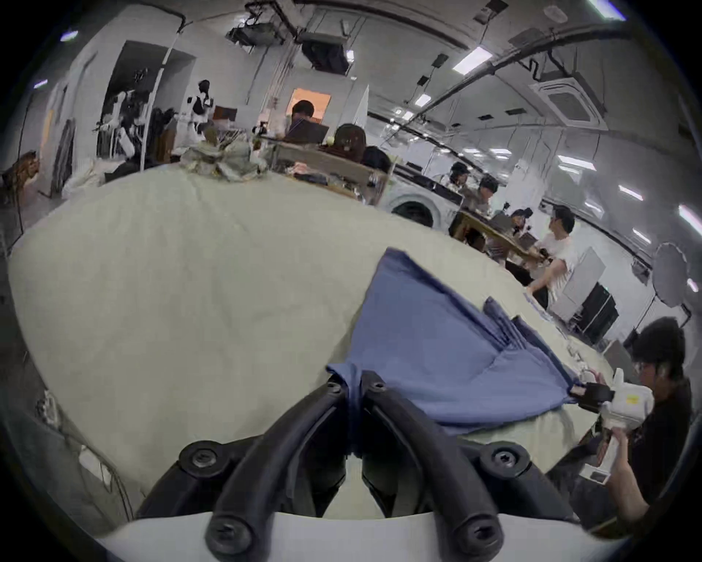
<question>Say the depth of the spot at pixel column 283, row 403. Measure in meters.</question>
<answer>Approximately 0.157m.</answer>
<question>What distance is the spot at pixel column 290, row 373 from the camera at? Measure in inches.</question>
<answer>7.2in from the camera.</answer>
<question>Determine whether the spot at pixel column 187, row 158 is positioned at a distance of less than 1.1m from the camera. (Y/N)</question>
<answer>Y.</answer>
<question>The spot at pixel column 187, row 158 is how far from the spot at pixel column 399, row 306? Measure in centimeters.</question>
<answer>roughly 92.2cm</answer>
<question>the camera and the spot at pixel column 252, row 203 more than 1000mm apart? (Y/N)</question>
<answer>N.</answer>
